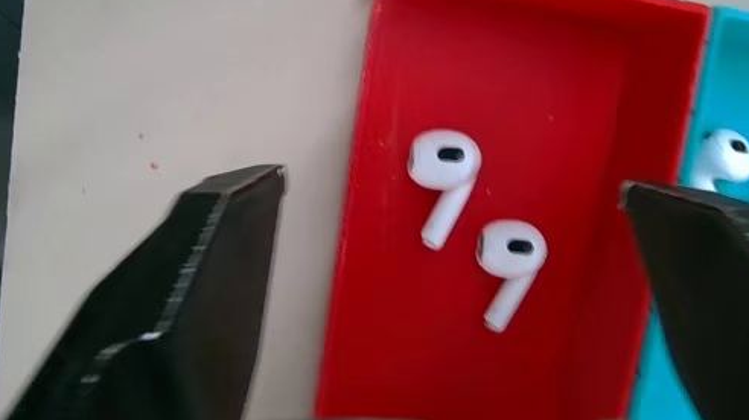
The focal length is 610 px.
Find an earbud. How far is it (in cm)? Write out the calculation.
Position in the image: (510, 250)
Endpoints: (511, 221), (511, 318)
Size in the image = 318 - 221 = 97 px
Physical size ~ 2.8 cm
Distance = focal length * physical size / size in the image = 610 * 2.8 / 97 = 17.6 cm
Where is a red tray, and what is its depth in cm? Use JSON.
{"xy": [480, 37], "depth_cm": 16.4}
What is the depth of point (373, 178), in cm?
16.4
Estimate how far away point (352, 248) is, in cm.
16.5
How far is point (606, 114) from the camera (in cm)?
17.1
